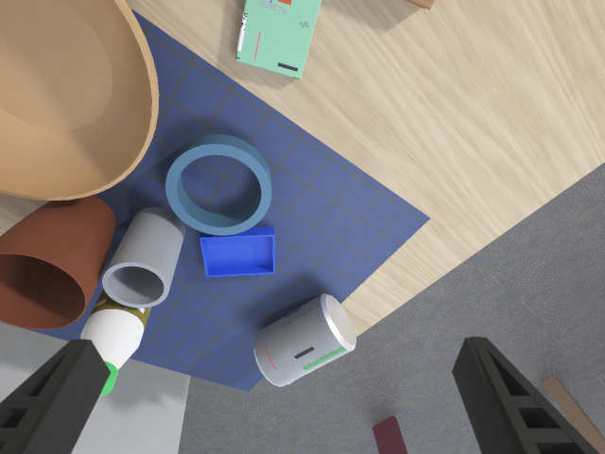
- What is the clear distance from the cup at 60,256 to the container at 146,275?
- 0.5 cm
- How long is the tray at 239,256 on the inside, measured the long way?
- 7.2 cm
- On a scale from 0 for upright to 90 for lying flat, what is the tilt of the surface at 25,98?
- 90°
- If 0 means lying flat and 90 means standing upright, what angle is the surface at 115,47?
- 24°
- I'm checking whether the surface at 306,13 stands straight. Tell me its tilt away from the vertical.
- 90°
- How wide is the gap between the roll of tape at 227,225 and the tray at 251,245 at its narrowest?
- 0.8 cm
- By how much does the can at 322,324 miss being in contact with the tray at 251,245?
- 6.0 cm
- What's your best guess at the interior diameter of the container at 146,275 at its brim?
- 4.4 cm
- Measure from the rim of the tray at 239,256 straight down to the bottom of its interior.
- 1.3 cm
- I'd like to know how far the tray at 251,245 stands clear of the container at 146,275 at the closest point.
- 1.6 cm
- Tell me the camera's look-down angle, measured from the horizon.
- 55°
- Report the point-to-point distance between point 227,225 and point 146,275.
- 9.0 cm
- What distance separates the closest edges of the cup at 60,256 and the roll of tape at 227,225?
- 6.1 cm
